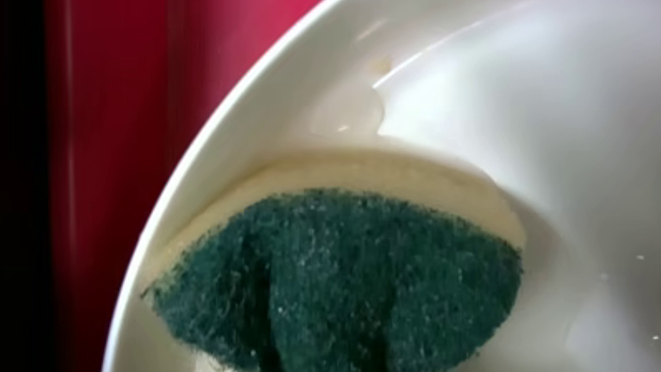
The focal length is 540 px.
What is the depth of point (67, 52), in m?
0.08
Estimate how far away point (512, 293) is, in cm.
8.1
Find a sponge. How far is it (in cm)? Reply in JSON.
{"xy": [337, 283], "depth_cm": 7.6}
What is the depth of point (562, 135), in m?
0.09
